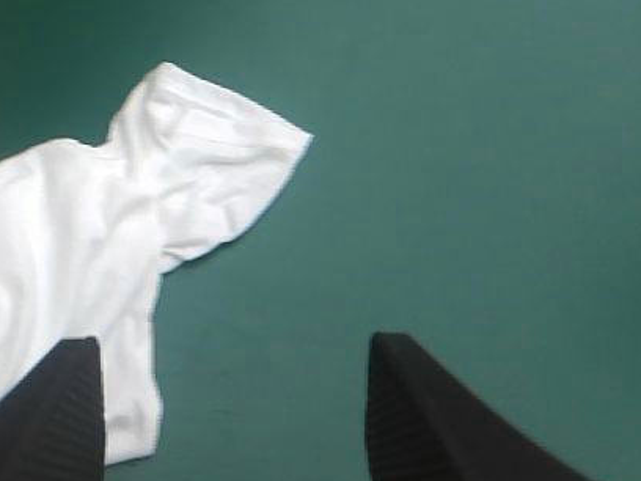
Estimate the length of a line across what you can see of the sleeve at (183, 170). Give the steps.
Actual span ≈ 11.7 cm
Endpoints: (111, 126), (258, 217)
Span in the image = √((258 − 111)² + (217 − 126)²) = 173 px
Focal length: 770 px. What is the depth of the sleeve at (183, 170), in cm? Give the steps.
Distance from the camera = focal length × actual span / span in the image = 770 × 11.7 / 173 = 52.1 cm
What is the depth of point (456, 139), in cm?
53.4
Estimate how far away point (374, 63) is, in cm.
55.9
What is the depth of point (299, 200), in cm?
50.7
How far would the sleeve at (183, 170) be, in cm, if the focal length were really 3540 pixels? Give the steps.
Distance from the camera = focal length × actual span / span in the image = 3540 × 11.7 / 173 = 239.4 cm
